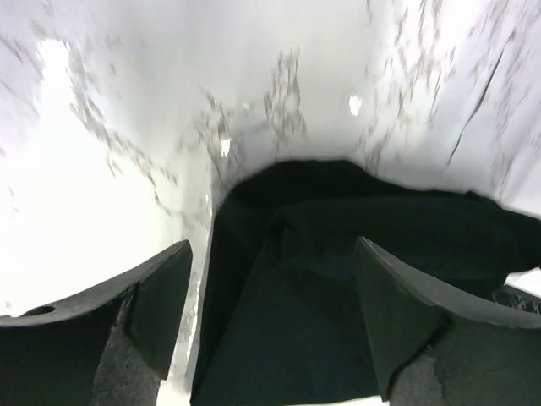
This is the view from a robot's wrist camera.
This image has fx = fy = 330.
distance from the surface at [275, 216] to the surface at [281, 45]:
9.1 centimeters
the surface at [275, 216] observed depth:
18.4 centimeters
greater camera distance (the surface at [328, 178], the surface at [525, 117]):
the surface at [525, 117]
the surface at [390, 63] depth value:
20.0 centimeters
